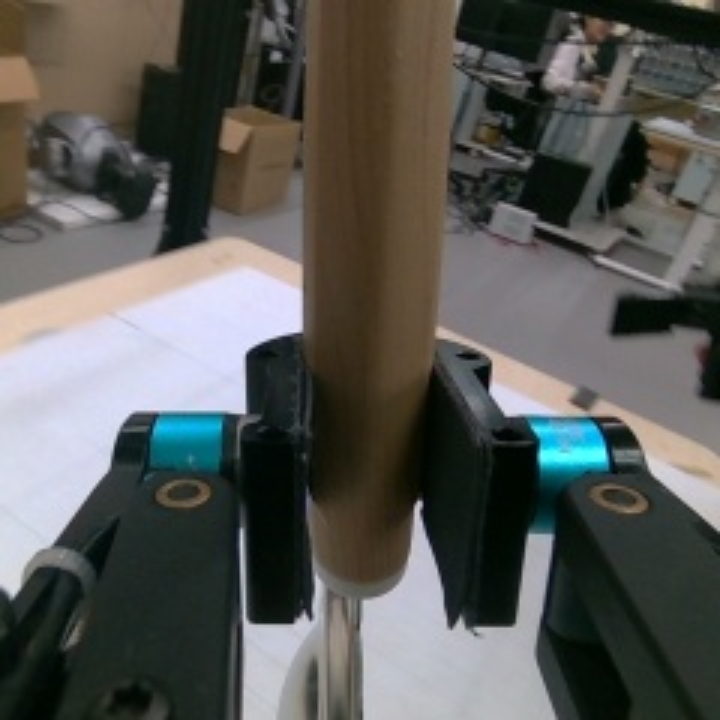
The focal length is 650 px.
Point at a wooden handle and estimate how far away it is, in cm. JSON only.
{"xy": [382, 40], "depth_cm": 7.7}
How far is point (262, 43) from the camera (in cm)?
345.3
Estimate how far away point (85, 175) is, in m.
2.433
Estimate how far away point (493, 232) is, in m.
3.234
